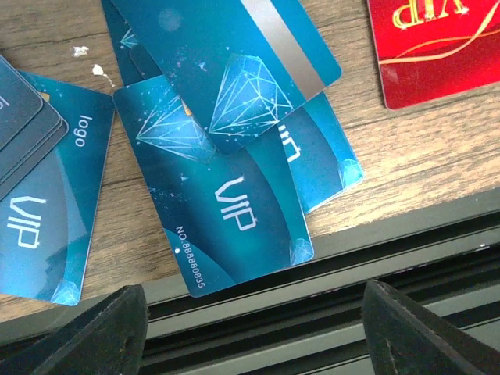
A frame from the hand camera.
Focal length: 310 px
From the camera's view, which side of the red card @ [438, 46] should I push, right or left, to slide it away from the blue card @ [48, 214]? Left.
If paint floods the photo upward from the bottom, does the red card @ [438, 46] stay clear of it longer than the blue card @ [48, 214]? Yes.
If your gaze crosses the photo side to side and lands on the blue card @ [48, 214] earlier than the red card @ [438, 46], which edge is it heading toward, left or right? Right.
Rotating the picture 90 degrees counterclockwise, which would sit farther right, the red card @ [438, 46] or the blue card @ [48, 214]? The blue card.
